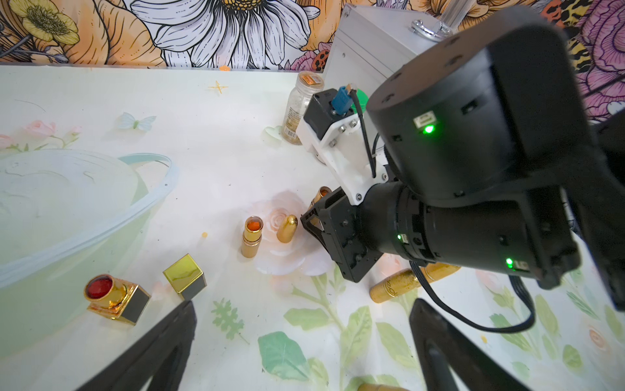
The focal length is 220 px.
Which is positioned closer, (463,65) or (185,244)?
(463,65)

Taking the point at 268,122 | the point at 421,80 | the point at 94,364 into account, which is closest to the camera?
the point at 421,80

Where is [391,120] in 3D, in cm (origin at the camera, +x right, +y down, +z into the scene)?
(3.7, -2.8, 9.5)

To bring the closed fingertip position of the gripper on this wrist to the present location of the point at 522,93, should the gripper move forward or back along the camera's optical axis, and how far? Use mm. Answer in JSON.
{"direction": "back", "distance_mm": 18}

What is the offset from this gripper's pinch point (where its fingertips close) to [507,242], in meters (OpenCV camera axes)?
(0.098, -0.026, 0.012)

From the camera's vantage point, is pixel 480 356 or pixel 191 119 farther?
pixel 191 119

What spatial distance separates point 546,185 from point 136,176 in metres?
0.346

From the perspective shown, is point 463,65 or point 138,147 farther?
point 138,147

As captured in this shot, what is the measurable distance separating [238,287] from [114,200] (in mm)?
163

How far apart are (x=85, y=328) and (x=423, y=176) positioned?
0.886 ft

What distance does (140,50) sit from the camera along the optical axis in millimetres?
388

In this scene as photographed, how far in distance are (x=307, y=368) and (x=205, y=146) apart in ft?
0.926

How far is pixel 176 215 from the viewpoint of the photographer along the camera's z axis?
25.0 cm

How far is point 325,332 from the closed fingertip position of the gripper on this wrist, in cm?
15.6

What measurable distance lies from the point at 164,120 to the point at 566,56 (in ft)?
1.280

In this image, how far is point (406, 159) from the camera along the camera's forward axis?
10.3cm

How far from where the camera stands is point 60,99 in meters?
0.294

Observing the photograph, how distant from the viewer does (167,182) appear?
270mm

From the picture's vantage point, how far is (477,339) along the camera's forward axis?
264mm

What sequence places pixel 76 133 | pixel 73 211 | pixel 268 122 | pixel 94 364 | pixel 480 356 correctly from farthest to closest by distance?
1. pixel 268 122
2. pixel 76 133
3. pixel 73 211
4. pixel 94 364
5. pixel 480 356

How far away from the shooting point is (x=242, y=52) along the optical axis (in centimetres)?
46.5

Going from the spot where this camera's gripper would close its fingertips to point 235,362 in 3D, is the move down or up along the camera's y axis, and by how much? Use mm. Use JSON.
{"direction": "down", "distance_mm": 91}

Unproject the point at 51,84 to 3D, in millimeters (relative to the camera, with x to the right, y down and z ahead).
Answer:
(-352, -135, 304)

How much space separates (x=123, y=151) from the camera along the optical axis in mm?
277

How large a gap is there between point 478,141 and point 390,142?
33 millimetres

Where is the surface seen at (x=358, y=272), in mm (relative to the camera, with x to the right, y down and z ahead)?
(46, 68, 191)

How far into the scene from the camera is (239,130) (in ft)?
1.156
